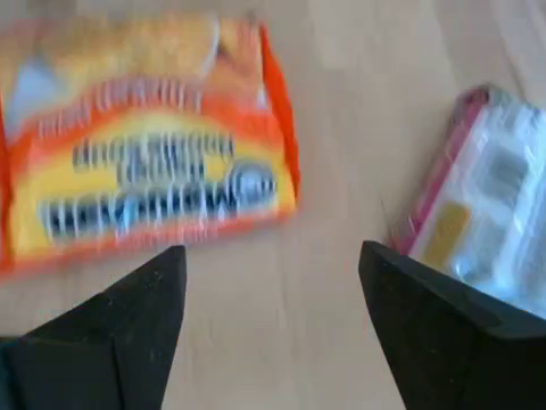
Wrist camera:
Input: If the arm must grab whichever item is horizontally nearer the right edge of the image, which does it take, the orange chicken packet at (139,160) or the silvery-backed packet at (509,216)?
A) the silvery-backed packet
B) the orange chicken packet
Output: A
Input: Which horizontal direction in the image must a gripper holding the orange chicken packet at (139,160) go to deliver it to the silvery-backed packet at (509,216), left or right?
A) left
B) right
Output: B
